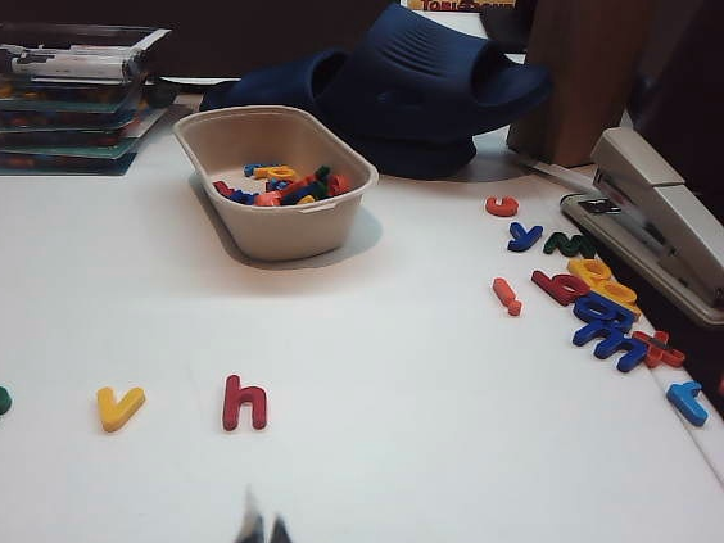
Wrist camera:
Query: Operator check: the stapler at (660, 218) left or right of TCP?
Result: Right.
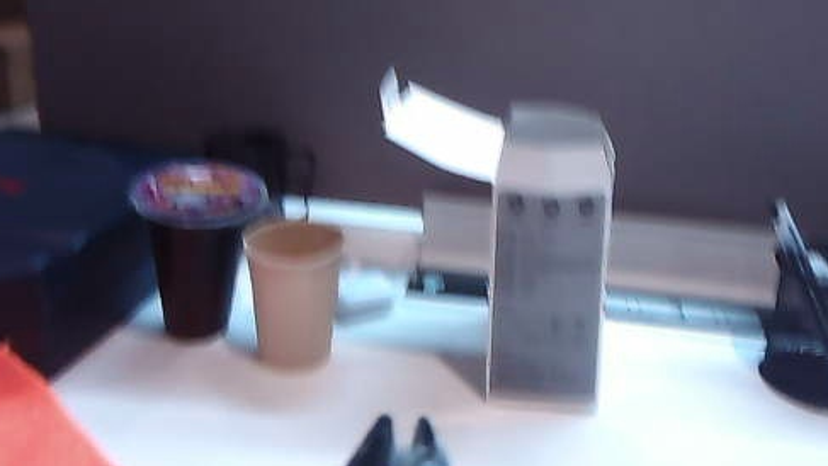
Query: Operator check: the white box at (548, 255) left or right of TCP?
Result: Right.
